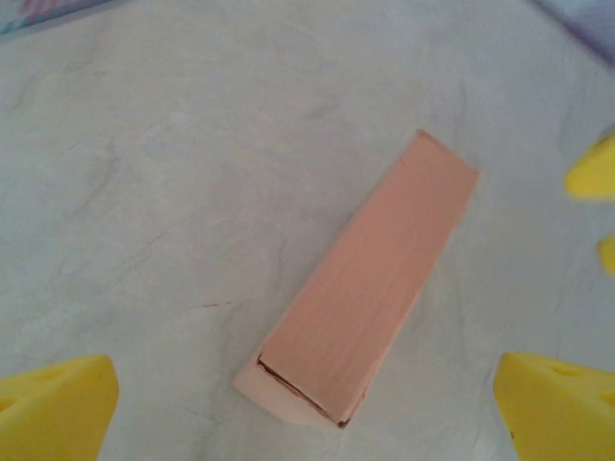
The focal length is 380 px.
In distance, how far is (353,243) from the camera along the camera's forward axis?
0.168 metres

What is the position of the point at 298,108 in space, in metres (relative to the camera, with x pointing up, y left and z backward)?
(0.108, 0.003, -0.329)

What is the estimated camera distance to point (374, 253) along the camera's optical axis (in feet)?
0.551

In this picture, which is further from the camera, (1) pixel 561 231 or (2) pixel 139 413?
(1) pixel 561 231

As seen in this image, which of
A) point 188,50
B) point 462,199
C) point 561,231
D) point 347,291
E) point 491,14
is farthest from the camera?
point 491,14

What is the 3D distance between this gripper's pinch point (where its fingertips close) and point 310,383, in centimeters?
5.0

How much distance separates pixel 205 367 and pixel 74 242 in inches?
4.48

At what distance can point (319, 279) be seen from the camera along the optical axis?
0.157 meters

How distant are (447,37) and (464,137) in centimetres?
14.7

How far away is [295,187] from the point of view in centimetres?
29.4

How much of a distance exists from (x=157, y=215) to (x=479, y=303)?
249mm

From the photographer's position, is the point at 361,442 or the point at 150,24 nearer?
the point at 361,442

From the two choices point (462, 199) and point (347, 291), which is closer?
point (347, 291)

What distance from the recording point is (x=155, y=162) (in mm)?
273

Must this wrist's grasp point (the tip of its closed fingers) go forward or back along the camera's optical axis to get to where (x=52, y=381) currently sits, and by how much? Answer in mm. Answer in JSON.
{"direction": "back", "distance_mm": 17}

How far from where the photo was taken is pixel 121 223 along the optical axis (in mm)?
248

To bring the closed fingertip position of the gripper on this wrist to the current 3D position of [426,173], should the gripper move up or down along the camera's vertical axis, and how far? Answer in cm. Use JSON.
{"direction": "up", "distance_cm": 6.5}

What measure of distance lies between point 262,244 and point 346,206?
7.6cm

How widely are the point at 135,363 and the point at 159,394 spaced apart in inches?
0.87

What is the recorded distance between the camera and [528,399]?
0.267ft

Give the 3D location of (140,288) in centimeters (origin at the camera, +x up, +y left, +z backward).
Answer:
(-3.5, 10.1, -23.4)

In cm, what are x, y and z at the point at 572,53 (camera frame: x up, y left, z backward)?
(23.4, -35.5, -49.0)

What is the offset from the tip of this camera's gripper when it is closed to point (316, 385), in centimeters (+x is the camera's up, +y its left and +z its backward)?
(-2.1, -0.5, -4.6)

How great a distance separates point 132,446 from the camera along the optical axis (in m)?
0.200

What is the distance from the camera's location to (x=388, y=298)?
0.161 meters

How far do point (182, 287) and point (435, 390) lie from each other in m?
0.183

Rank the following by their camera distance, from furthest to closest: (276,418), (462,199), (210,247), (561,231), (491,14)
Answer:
(491,14) → (561,231) → (210,247) → (276,418) → (462,199)
